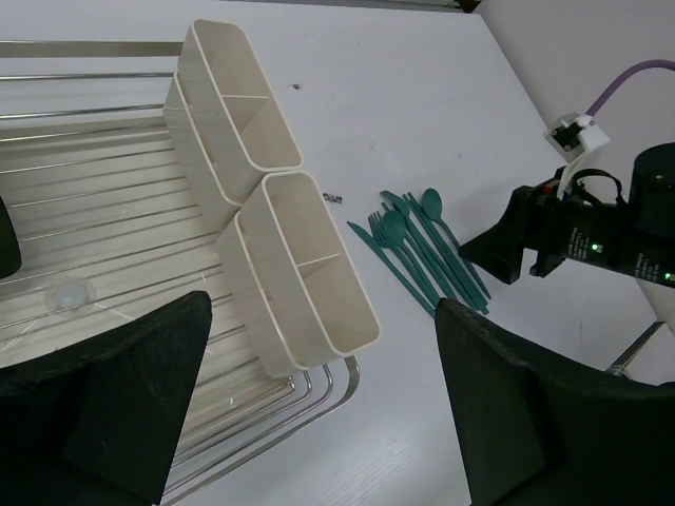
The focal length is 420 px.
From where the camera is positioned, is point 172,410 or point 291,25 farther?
point 291,25

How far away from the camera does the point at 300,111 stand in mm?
545

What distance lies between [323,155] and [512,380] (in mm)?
482

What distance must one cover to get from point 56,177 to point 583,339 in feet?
2.370

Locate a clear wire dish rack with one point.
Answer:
(94, 232)

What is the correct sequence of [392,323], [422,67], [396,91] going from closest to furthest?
[392,323] → [396,91] → [422,67]

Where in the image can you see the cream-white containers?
(310, 275)

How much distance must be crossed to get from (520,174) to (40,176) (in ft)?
2.258

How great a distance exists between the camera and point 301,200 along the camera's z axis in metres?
0.301

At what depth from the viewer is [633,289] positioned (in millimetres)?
756

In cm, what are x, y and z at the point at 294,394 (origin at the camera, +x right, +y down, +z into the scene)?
(-4.2, 13.7, 41.1)

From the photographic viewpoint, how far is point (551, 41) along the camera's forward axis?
0.782 m

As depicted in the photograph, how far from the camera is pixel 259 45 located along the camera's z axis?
553 millimetres

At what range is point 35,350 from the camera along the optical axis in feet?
1.043

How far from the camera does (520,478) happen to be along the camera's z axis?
0.080 meters

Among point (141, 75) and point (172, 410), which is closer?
point (172, 410)

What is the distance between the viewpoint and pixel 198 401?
0.357 meters

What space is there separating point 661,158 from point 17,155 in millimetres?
534

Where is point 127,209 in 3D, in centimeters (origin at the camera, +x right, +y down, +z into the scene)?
(-19.7, -4.5, 38.6)
